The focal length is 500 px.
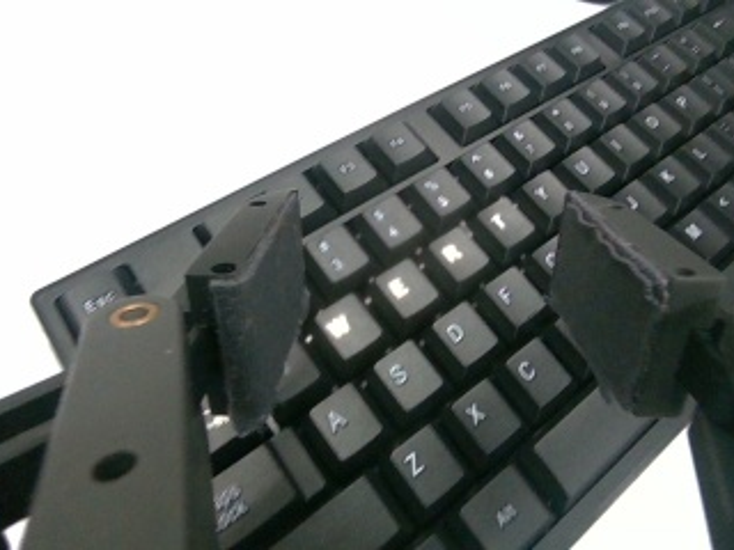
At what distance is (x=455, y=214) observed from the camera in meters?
0.147

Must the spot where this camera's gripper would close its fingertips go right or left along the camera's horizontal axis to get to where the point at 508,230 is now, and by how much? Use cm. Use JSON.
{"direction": "right", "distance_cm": 3.0}

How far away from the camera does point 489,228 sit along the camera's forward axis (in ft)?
0.471

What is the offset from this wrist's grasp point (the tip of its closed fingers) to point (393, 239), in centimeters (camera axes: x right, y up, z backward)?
(-0.4, 0.5, -3.3)

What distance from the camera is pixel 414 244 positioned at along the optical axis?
0.143 m

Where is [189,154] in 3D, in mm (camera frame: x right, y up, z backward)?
(-60, 41, -173)

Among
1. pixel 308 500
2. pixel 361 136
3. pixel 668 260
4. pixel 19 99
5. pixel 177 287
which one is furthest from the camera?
pixel 19 99

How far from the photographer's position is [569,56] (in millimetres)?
178

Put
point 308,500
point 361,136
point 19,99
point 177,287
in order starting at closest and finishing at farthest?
point 308,500, point 177,287, point 361,136, point 19,99

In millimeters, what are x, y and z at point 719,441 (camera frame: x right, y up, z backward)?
(48, -23, -65)

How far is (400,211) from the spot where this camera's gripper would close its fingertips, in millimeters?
40

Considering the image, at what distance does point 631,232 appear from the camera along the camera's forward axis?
85 millimetres

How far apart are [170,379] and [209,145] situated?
128 mm

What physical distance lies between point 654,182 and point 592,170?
21 mm

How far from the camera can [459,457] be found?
0.117 metres

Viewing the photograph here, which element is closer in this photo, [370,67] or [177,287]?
[177,287]

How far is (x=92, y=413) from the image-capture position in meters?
0.059

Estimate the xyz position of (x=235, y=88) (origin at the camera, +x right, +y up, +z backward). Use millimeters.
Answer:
(-49, 70, -188)

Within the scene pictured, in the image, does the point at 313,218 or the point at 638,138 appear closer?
the point at 313,218

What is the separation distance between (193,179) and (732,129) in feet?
0.619

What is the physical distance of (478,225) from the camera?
146 millimetres

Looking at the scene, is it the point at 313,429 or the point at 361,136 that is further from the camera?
the point at 361,136

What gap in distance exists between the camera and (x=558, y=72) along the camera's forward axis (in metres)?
0.173

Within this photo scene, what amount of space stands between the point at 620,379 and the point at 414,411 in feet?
0.171

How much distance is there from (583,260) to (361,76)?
13.5 cm

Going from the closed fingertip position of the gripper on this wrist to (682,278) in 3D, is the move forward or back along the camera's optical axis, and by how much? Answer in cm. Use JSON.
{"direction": "back", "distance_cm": 3.7}
